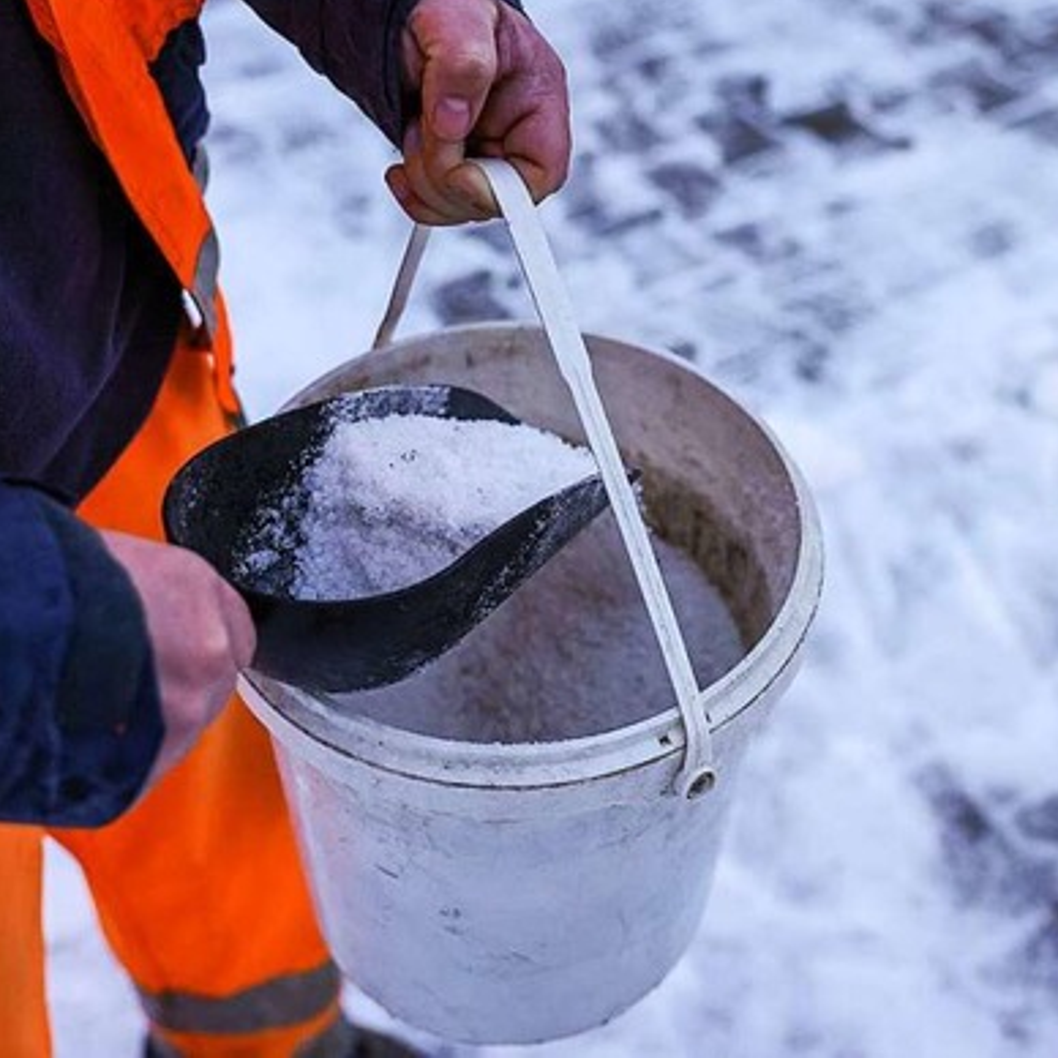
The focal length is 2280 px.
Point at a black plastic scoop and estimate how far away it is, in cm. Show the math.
Pixel: (377, 620)
Edges: (164, 522), (541, 565)
Span in the image = √((541 - 164)² + (565 - 522)²) = 379 px
Physical span ≈ 16.5 cm
Distance = focal length × physical span / span in the image = 2280 × 16.5 / 379 = 99.3 cm
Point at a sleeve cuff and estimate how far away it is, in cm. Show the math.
Pixel: (102, 683)
Edges: (94, 530), (107, 819)
Span in the image = √((107 - 94)² + (819 - 530)²) = 289 px
Physical span ≈ 10.9 cm
Distance = focal length × physical span / span in the image = 2280 × 10.9 / 289 = 86.0 cm
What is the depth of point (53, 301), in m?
1.080
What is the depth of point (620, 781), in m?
0.991
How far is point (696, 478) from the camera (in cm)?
124.0
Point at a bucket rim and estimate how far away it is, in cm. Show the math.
Pixel: (560, 753)
Edges: (287, 748), (822, 546)
Span in the image = √((822 - 287)² + (748 - 546)²) = 572 px
Physical span ≈ 24.9 cm
Distance = focal length × physical span / span in the image = 2280 × 24.9 / 572 = 99.3 cm
